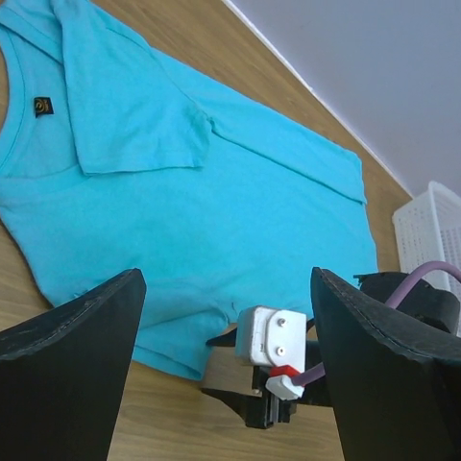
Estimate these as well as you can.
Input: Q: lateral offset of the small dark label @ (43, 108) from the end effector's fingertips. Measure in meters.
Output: 0.177 meters left
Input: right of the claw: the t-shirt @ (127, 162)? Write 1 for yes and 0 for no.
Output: 0
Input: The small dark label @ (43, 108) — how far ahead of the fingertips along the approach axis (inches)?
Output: Around 9.0 inches
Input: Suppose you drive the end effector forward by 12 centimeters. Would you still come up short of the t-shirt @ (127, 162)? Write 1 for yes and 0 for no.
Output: 1
